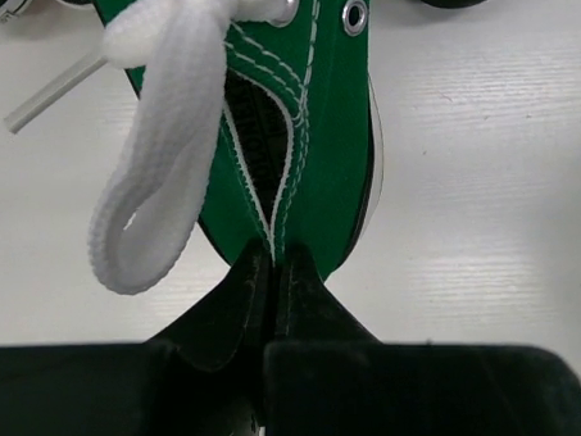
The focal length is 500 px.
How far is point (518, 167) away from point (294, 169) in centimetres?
28.4

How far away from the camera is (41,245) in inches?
15.31

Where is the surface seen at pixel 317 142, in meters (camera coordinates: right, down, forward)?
(0.007, -0.019, 0.128)

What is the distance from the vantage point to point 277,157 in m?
0.128

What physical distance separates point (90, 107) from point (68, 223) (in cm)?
9.0

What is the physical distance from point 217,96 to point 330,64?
0.135ft

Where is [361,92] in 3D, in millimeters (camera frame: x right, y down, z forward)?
(18, -33, 129)

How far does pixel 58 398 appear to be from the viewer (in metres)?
0.032

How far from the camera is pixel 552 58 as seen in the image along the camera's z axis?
34.4 centimetres

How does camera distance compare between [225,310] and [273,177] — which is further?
[273,177]

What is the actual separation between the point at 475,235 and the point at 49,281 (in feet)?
1.069

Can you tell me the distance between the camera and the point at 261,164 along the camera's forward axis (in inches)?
5.03

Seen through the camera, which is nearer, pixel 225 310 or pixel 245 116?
pixel 225 310

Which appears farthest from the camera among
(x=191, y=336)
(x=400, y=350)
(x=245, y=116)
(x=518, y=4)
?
(x=518, y=4)

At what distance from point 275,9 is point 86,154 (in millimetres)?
314

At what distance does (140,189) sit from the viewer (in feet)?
0.303

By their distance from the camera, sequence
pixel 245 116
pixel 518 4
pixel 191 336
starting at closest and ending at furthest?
pixel 191 336, pixel 245 116, pixel 518 4

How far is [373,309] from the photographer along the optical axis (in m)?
0.380

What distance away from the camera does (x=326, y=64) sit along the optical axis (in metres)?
0.119

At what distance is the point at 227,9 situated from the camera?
8.8 cm

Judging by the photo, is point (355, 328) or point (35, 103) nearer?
point (355, 328)

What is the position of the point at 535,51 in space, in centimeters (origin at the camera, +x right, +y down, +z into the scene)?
(17.3, -11.7, 34.4)

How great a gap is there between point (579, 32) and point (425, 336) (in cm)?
24.5
